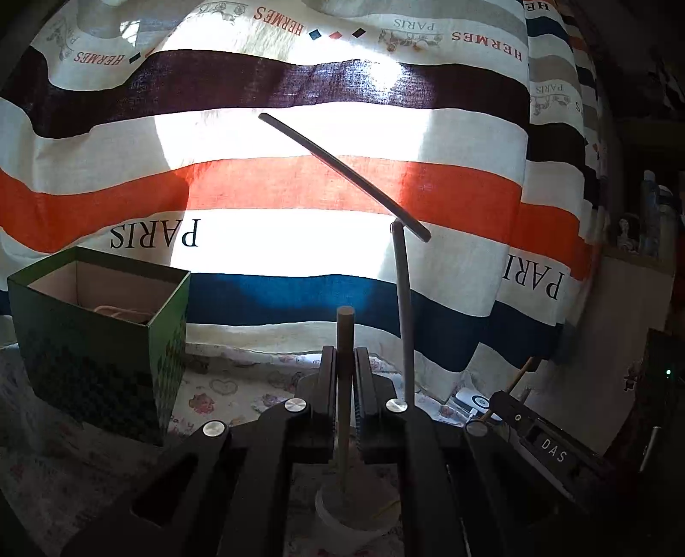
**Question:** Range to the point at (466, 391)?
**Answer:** ~40.8cm

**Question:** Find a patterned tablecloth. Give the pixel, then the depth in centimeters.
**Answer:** (223, 388), 28.2cm

